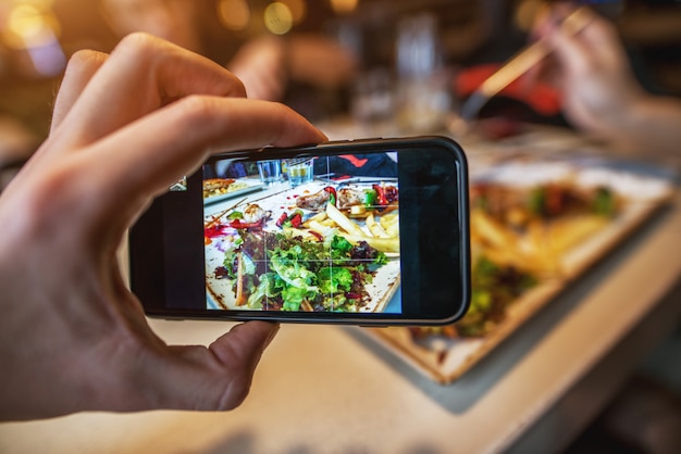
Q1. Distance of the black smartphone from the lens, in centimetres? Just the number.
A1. 22.2

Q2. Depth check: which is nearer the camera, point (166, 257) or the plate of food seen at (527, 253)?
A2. point (166, 257)

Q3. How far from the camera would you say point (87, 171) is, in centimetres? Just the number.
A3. 16.0

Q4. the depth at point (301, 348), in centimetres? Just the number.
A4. 34.2

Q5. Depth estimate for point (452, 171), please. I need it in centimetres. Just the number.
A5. 23.3

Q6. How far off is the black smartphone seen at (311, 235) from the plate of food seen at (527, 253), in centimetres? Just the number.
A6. 29.4

